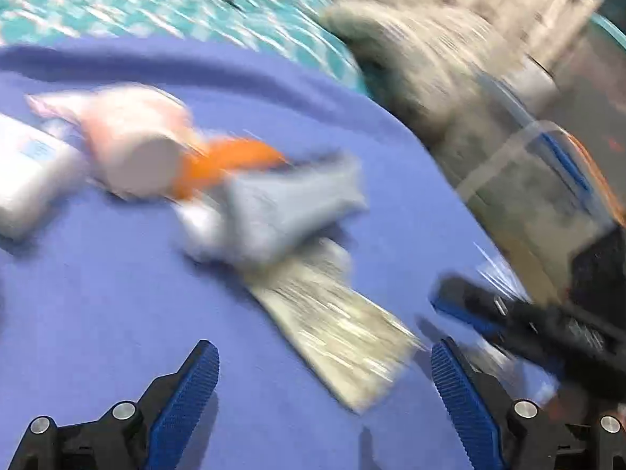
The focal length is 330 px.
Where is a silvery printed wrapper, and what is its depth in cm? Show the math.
Pixel: (336, 325)
Edges: (285, 258), (391, 386)
Apparent span = sqrt((391 - 285)^2 + (386 - 258)^2) = 166 px
Real span: about 10.1 cm
Depth = focal length * real span / apparent span = 330 * 10.1 / 166 = 20.1 cm
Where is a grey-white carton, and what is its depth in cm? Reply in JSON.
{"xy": [278, 208], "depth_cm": 16.0}
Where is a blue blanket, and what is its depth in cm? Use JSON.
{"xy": [87, 330], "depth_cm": 12.3}
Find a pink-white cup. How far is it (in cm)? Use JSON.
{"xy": [135, 150], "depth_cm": 15.6}
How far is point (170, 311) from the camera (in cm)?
15.5
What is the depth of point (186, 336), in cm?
15.2
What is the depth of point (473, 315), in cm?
17.3
